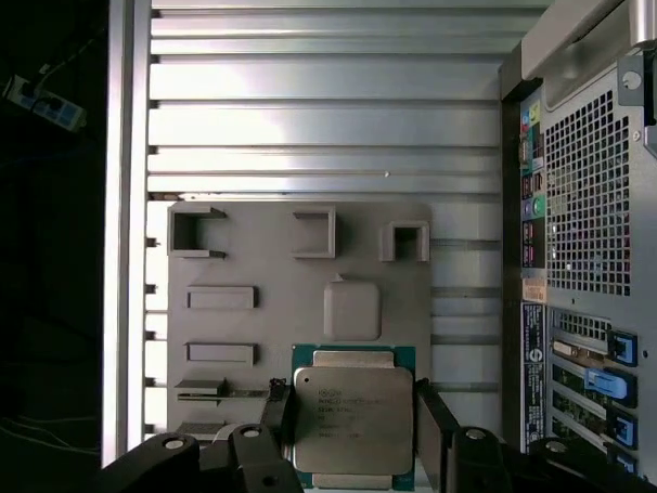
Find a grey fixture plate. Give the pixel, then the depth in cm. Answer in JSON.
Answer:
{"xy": [248, 269], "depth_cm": 35.7}

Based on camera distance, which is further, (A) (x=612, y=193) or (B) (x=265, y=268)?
(B) (x=265, y=268)

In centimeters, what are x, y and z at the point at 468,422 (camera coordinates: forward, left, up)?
(35.3, -11.7, -14.6)

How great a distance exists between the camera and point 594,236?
0.243 meters

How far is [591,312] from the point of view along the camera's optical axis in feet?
0.807

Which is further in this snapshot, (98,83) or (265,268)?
(98,83)

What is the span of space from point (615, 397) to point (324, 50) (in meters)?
0.325

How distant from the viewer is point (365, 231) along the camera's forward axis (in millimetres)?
357

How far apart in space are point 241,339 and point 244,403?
0.053 metres

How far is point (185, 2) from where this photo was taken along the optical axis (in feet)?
1.225

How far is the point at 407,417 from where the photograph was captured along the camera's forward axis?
148 mm

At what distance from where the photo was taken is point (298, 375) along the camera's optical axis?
0.150 meters

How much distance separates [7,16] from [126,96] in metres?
1.255

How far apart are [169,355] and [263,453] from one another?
0.287 metres

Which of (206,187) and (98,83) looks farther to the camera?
(98,83)

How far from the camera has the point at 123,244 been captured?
0.368 m

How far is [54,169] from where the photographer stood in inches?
47.63

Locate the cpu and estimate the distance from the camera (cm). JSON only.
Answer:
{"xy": [352, 418], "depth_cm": 14.9}

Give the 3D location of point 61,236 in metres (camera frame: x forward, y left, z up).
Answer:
(1.204, 0.757, 0.028)
